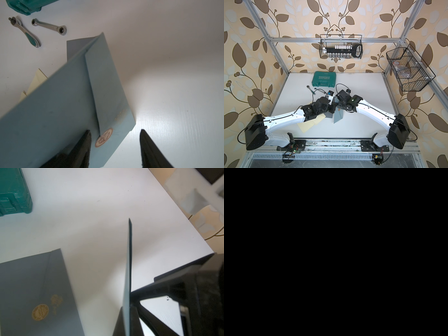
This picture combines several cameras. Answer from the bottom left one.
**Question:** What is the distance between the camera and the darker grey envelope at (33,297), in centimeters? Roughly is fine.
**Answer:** Around 23 cm.

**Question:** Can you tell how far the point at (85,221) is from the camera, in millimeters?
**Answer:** Roughly 325 mm from the viewpoint.

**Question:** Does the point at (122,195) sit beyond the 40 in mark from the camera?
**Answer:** no

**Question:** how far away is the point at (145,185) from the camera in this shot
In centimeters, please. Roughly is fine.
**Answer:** 48 cm or so.

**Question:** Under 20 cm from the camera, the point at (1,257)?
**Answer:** no

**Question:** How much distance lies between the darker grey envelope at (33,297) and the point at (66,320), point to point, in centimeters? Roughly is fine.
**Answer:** I'd say 7 cm.

